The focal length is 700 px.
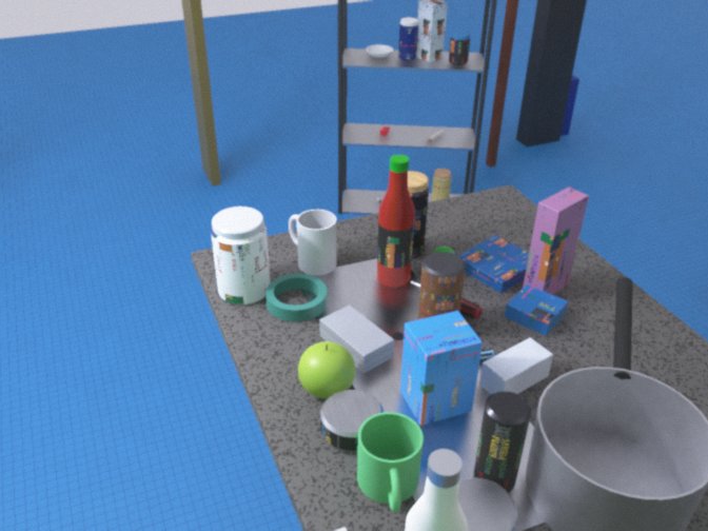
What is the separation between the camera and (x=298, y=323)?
44.92 inches

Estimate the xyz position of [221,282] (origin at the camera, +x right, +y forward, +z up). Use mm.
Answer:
(-219, 1162, -29)

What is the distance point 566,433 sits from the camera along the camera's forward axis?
3.110 feet

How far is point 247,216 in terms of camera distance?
1.14m

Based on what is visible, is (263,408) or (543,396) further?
(263,408)

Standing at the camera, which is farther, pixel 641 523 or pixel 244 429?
pixel 244 429

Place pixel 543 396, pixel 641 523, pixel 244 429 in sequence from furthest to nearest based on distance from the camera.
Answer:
pixel 244 429
pixel 543 396
pixel 641 523

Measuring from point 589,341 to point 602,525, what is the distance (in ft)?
1.28

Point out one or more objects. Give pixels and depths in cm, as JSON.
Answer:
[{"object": "bottle", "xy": [395, 228], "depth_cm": 115.2}, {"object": "mug", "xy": [315, 240], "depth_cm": 120.5}, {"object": "box", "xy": [555, 240], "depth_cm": 112.6}]

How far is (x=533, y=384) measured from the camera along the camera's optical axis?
102.7 cm

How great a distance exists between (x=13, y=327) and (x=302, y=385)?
5.253 feet

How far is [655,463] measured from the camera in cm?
90.9

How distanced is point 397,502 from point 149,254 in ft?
6.46

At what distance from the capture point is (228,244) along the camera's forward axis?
1.11m

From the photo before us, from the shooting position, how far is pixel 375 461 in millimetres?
821

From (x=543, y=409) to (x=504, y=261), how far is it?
421mm

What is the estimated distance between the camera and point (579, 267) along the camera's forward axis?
1.28 metres

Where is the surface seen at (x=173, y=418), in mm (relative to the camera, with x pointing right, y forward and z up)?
(-494, 1920, -419)
